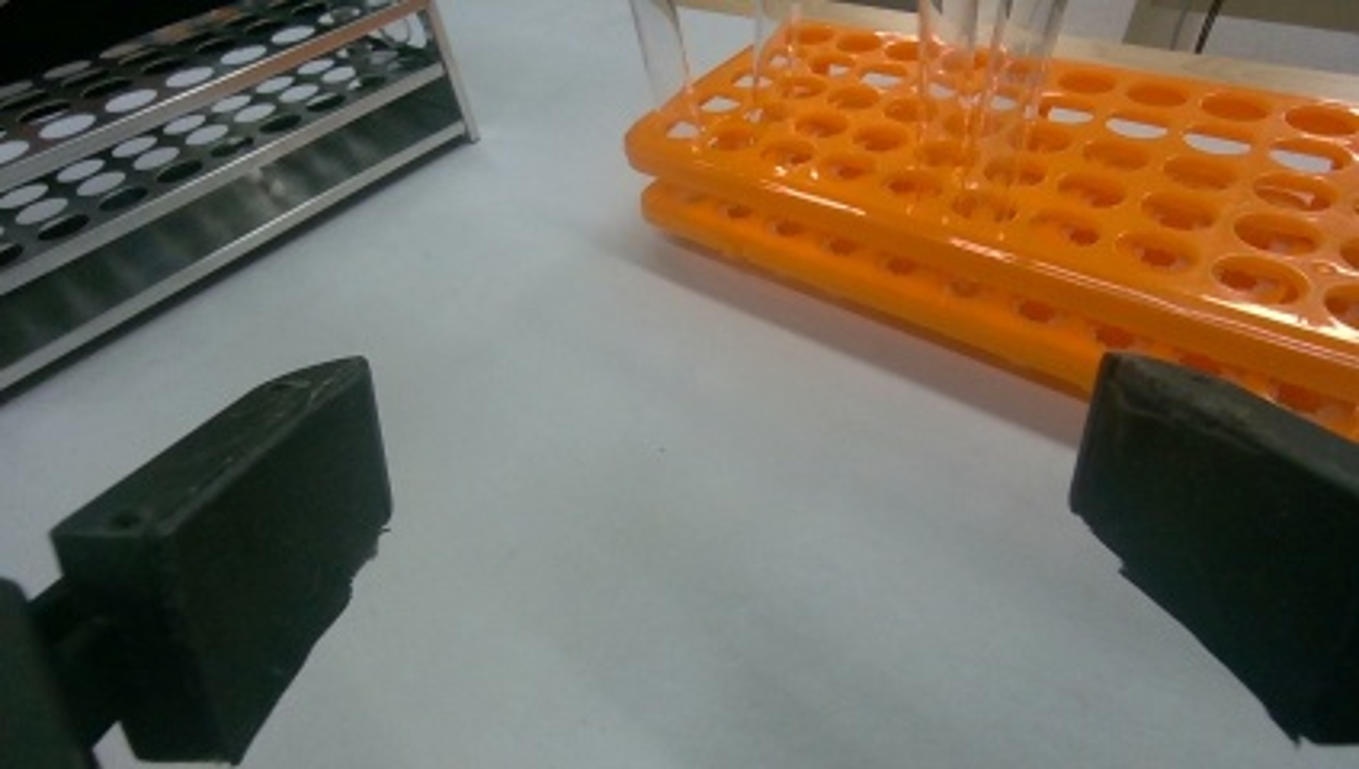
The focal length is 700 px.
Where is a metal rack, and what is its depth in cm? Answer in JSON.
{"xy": [187, 142], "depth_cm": 29.7}
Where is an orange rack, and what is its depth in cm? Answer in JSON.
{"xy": [1168, 248], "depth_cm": 18.3}
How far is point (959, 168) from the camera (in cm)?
21.5
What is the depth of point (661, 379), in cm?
23.5
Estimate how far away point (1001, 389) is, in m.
0.216
